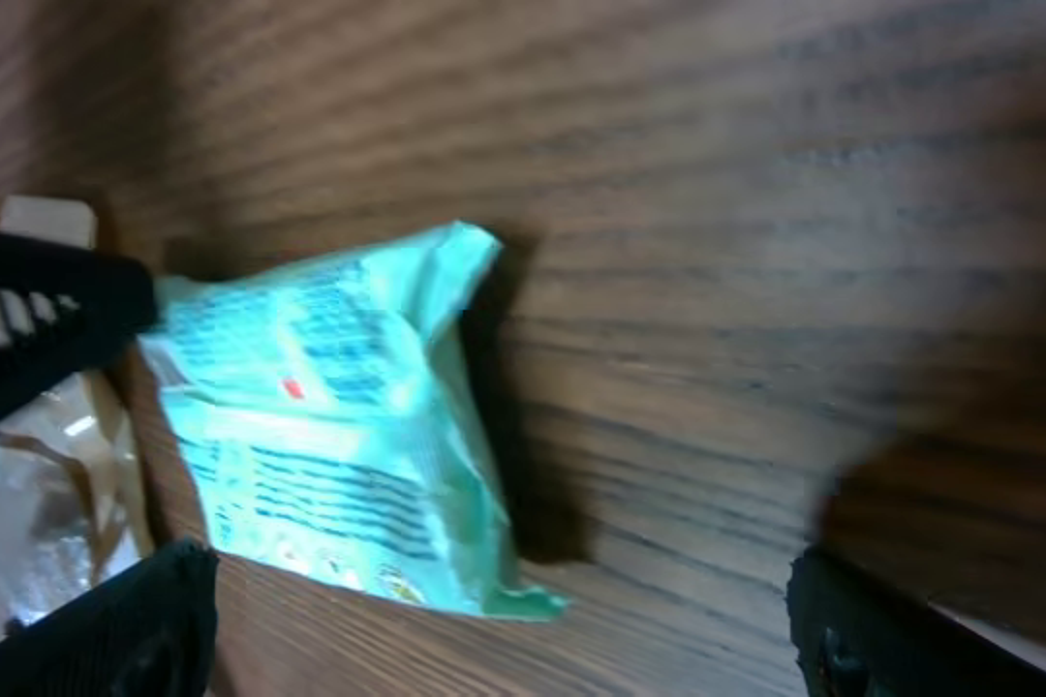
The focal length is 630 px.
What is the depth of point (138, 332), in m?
0.148
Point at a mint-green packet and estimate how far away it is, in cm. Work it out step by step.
Pixel: (307, 359)
Opposite edges: (314, 260), (376, 596)
Size in pixels = sqrt((376 - 314)**2 + (596 - 260)**2) = 342 px
True size ~ 7.0 cm
Depth = focal length * true size / size in pixels = 630 * 7.0 / 342 = 12.9 cm
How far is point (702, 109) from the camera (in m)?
0.092
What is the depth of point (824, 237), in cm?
8.7
